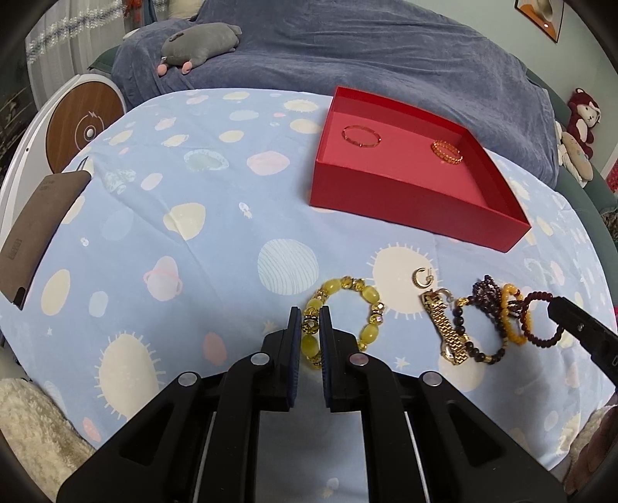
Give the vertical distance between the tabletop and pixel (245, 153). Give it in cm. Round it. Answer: It's 0 cm up.
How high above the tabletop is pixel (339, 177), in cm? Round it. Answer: It's 4 cm up.
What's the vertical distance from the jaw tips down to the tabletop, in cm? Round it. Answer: The drop is 3 cm.
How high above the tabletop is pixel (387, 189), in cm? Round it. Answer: Its height is 4 cm.
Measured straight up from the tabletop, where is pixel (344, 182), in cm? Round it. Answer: It's 4 cm up.
